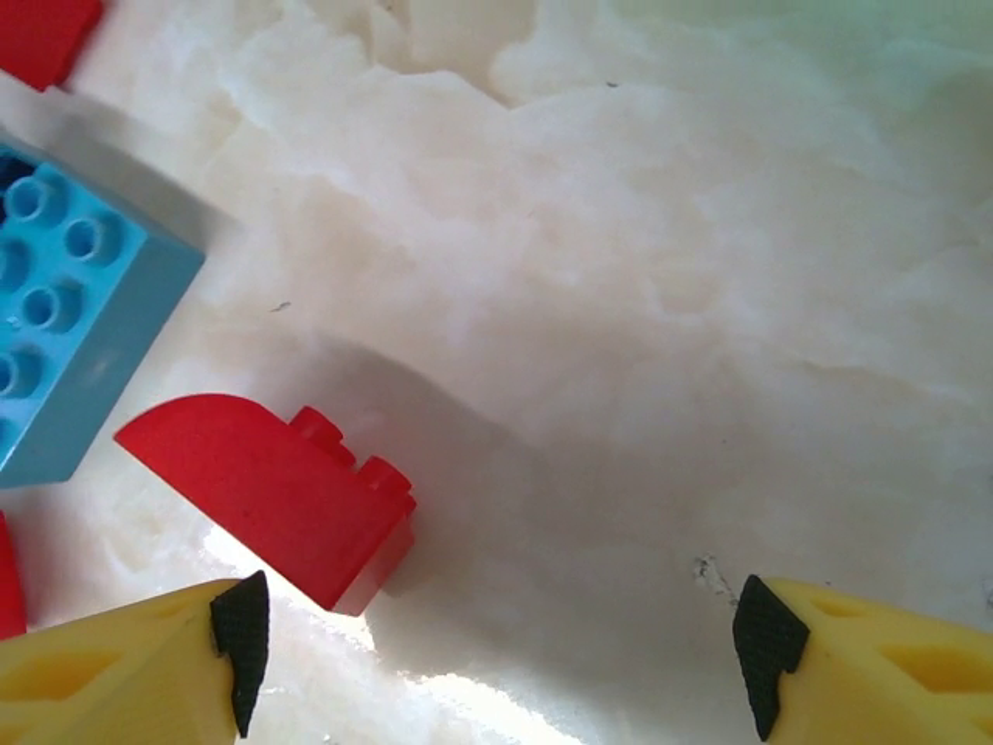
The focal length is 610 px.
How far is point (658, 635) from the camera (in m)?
0.119
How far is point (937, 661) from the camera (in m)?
0.070
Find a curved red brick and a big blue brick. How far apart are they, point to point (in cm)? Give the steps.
Curved red brick: pixel (272, 497), depth ~ 10.4 cm
Big blue brick: pixel (70, 334), depth ~ 12.4 cm
Offset in the image plane ~ 5.7 cm
Depth offset = 12.4 - 10.4 = 2.0 cm
Straight-line distance = sqrt(offset in the image plane**2 + depth offset**2) = sqrt(5.7**2 + 2.0**2) = 6.0 cm
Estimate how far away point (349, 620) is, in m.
0.130
